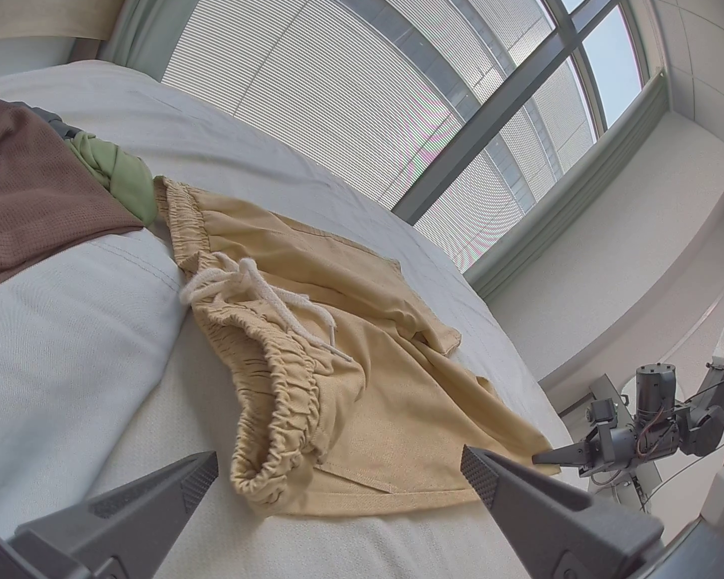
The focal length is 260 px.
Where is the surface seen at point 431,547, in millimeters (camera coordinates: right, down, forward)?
(65, 208, 149)

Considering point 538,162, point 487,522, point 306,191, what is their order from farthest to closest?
point 538,162
point 306,191
point 487,522

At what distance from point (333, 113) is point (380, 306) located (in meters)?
1.129

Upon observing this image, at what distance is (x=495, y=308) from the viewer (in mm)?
1903

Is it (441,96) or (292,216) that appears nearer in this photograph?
(292,216)

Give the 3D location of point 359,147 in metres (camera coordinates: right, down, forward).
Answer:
(0.001, -0.690, 1.197)

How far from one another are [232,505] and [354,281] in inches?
8.18

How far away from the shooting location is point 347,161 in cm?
122.6

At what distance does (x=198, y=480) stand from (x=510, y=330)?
2.084 meters

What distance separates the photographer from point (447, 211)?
1.527 meters

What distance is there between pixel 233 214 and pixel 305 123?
1053mm

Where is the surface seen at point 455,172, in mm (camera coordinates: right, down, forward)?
(511, -635, 1340)

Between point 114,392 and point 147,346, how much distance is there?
1.34 inches

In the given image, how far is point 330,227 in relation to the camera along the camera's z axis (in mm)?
501

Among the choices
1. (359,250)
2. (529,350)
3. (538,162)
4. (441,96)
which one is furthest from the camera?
(529,350)

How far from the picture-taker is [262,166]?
0.504 m

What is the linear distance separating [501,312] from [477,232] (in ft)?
2.115

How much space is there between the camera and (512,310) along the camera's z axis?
1.821 m

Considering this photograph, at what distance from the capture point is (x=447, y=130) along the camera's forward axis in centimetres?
126.6

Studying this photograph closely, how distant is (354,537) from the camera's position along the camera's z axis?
12.5cm

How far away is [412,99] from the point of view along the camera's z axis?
1107 millimetres

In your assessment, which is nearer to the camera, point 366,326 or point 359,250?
point 366,326

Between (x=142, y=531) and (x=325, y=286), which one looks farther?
(x=325, y=286)
